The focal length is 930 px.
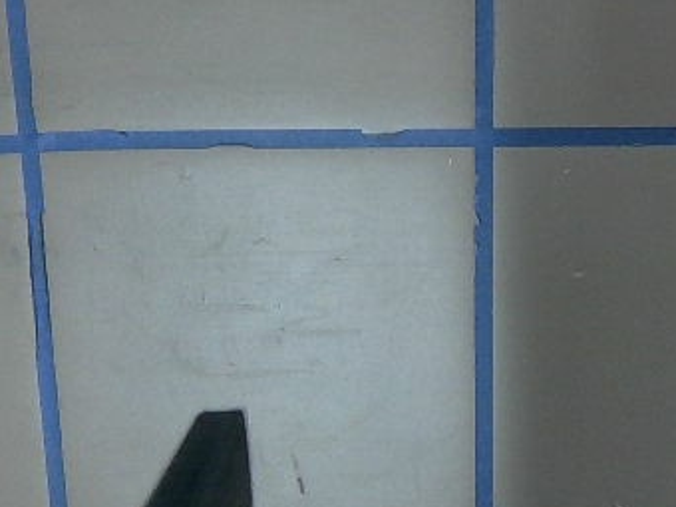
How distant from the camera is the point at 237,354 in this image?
51.9 centimetres

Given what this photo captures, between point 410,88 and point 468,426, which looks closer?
point 410,88

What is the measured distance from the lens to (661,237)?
18.50 inches

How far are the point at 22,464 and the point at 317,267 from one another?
8.00 inches

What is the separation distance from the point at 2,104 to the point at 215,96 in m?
0.112

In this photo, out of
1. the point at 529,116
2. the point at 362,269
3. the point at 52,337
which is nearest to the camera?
the point at 529,116

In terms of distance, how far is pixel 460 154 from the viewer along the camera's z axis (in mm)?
476

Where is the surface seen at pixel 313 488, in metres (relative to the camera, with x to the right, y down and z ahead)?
(-0.013, 0.130, 0.531)

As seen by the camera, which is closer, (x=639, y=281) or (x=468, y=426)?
(x=639, y=281)

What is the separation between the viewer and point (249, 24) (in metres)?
0.477

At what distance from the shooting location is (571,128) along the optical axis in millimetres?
464

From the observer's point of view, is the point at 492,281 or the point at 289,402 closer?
the point at 492,281

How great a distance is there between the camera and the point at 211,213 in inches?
19.81

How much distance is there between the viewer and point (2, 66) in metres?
0.502

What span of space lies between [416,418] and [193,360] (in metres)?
0.125

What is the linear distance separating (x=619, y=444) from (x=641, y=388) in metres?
0.034

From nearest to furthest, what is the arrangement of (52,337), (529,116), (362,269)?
1. (529,116)
2. (362,269)
3. (52,337)

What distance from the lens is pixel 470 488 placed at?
51.7cm

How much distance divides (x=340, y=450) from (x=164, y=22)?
0.247 metres

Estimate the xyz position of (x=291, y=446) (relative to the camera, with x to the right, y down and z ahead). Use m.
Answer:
(-0.025, 0.106, 0.527)

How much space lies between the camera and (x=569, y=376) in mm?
494

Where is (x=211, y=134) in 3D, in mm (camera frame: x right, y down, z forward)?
(-65, -62, 493)

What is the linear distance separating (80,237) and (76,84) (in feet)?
0.266
